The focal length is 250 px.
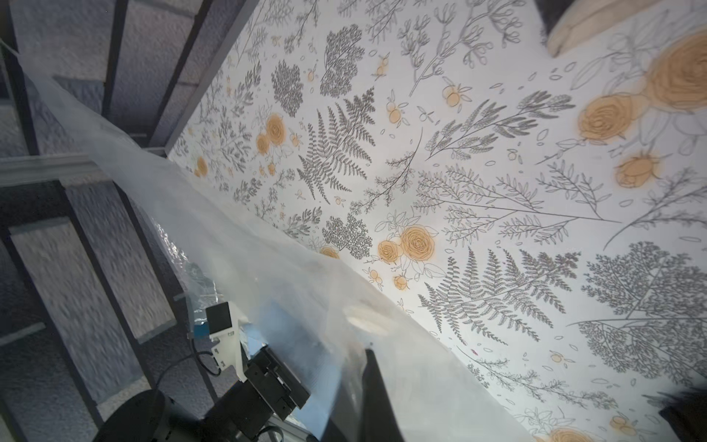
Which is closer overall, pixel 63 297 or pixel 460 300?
pixel 460 300

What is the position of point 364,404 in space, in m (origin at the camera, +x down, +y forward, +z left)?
(0.046, 0.068, -0.003)

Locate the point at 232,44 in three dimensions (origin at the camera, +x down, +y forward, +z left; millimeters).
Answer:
(-245, 365, 180)

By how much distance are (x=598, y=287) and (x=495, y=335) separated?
0.10 m

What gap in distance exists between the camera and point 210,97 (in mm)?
433

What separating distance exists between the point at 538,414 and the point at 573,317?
0.375 feet

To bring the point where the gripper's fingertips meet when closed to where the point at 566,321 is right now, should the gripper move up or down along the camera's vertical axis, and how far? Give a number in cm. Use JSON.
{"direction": "down", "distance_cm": 3.0}

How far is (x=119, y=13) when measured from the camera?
30.1cm

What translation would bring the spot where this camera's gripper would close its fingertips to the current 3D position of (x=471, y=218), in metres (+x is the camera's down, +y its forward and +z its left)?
(-0.054, 0.141, -0.111)

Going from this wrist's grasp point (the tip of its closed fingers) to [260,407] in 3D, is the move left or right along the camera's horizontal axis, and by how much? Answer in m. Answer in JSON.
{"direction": "left", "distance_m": 0.105}

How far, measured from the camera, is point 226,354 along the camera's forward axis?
0.969ft

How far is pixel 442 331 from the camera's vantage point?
29.0 cm

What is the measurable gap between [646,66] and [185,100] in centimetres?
62.2

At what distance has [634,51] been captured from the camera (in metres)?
0.15

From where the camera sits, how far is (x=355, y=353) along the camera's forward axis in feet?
0.30

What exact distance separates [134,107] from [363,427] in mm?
617

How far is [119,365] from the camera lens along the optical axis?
1.775 ft

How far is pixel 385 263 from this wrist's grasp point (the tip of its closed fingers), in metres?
0.22

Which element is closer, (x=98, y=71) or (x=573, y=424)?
(x=573, y=424)

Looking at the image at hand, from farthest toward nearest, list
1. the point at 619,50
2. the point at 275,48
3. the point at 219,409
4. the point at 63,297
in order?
the point at 63,297 → the point at 275,48 → the point at 219,409 → the point at 619,50

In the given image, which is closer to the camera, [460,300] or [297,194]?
[460,300]

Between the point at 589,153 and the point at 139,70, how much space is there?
57.3 cm

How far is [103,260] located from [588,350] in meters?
0.83

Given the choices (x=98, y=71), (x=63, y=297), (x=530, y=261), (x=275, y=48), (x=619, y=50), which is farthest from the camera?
(x=63, y=297)

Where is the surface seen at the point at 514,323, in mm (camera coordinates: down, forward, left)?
(91, 240, -155)

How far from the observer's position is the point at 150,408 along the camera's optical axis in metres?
0.21

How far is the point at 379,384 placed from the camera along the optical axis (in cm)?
7.5
